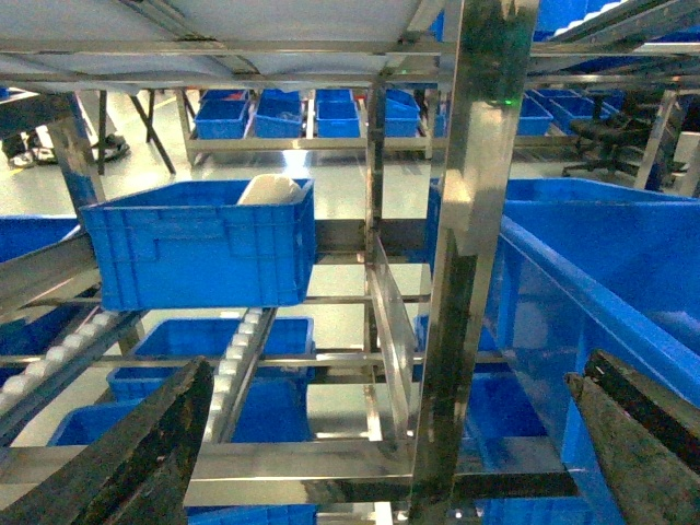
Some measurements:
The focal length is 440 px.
Quick one: how much further out is point (434, 477) than point (476, 327)? No need to be exact. Tell me briefly.
7 centimetres behind.
Where along the depth axis is point (170, 483), counting from the camera? No need to be exact. Tell me briefly.
8 centimetres.
Which is more close to camera, point (39, 105) or point (260, 229)? Tell me briefly.
point (260, 229)
Distance, point (119, 328) to point (289, 242)? No need to be exact. Tell me briefly.
It's about 31 centimetres.
Need depth of point (119, 328) from the camera. No need to be exact. Tell me briefly.
I'd say 70 centimetres.
Estimate the camera's range to point (289, 242). No need to be exact. Tell me briefly.
That's 67 centimetres.
Point (476, 327) and point (434, 477): distance? No need to be exact. Tell me briefly.
Looks like 16 centimetres.
